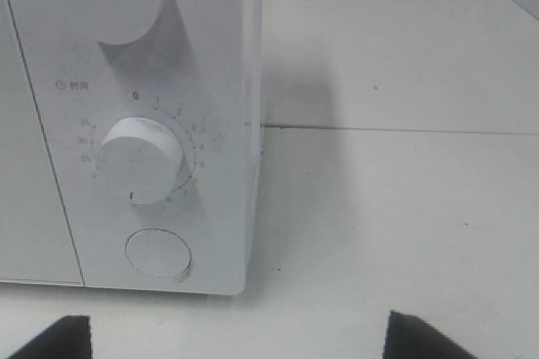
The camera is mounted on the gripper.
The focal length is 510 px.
(1) L/R offset to the round button from the tips?
Solution: Looks like 4.0cm to the left.
(2) depth from camera for the round button
Solution: Roughly 28.1cm from the viewpoint.
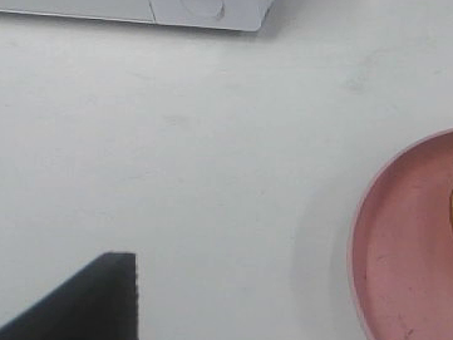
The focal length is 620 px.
(3) L/R offset to the pink plate near (410, 289) from the tips?
Solution: Looks like 6.3cm to the right.
(4) depth from camera for the pink plate near (410, 289)
Solution: Roughly 38.5cm from the viewpoint.
